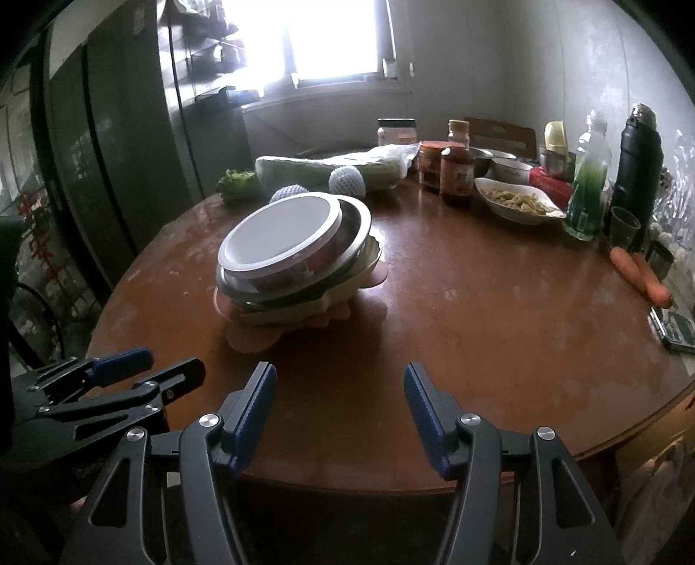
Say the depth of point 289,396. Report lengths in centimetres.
~19.0 cm

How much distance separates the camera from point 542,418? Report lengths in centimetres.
~14.5 cm

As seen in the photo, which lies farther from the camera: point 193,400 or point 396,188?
point 396,188

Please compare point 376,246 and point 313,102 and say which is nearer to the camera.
point 376,246

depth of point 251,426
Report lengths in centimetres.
~8.0 cm

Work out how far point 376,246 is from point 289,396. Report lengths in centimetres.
~13.7 cm

